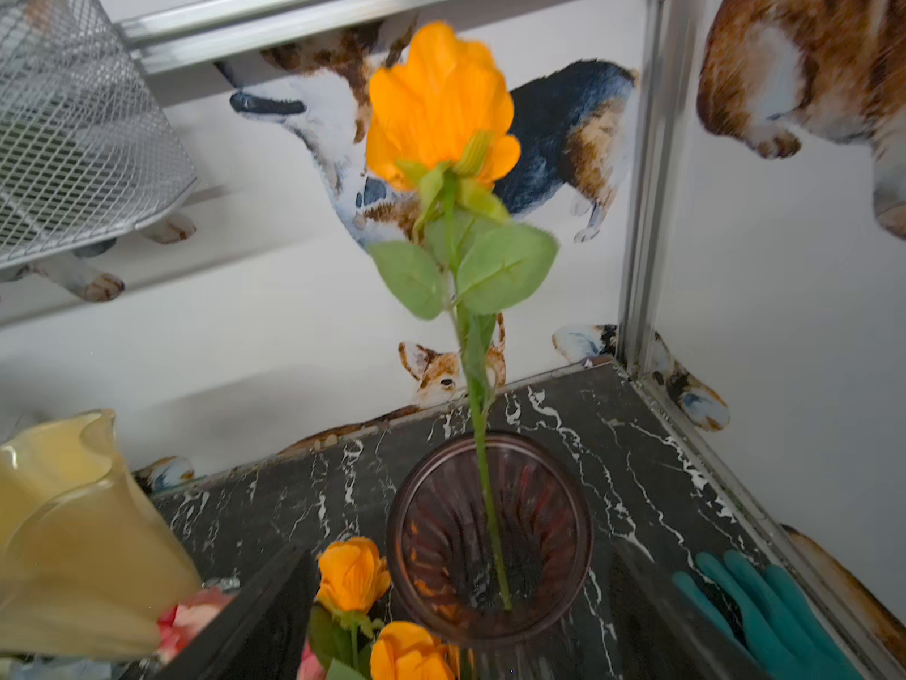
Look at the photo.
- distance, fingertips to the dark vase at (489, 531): 14.4 cm
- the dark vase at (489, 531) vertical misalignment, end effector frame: down by 10.7 cm
